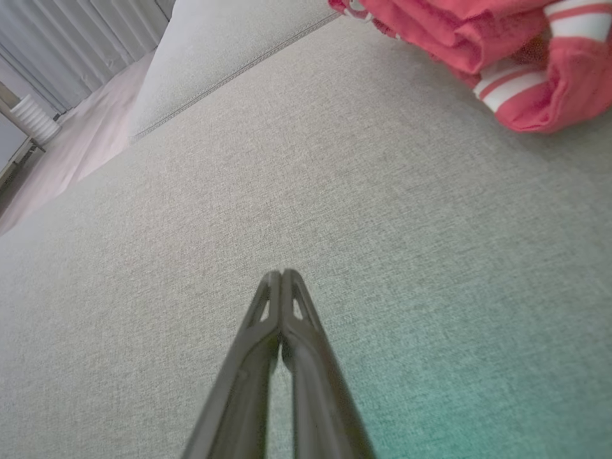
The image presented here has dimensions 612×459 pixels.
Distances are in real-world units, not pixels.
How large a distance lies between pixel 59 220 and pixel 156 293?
230mm

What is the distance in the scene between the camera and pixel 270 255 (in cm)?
17.0

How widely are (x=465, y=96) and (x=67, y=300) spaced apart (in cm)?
29.8

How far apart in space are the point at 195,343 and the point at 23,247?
310 mm

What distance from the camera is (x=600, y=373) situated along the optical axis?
0.326 ft

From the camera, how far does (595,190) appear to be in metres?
0.132

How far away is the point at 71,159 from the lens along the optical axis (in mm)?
1990

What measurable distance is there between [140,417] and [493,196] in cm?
19.8

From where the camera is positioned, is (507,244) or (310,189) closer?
(507,244)

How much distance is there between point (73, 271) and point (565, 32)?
32.6 cm

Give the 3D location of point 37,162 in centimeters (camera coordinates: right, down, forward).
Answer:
(-218.9, -55.4, 238.5)

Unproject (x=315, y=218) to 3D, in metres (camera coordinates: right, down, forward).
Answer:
(0.005, -0.006, 0.174)

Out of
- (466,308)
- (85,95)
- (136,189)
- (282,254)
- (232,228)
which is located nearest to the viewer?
(466,308)

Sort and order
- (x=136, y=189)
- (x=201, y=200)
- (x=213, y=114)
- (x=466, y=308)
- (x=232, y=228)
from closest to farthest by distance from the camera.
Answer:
(x=466, y=308) → (x=232, y=228) → (x=201, y=200) → (x=136, y=189) → (x=213, y=114)

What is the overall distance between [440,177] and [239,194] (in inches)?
4.73

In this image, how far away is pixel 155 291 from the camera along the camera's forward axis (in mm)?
186

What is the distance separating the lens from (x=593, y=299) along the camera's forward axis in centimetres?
11.1

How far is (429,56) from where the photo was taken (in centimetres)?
22.4

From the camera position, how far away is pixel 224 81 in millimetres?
542

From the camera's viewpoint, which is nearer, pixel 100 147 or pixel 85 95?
pixel 100 147

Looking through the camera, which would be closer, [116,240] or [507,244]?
[507,244]

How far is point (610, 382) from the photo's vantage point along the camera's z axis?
97 mm

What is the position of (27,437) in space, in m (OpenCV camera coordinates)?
(-0.169, 0.126, 0.161)
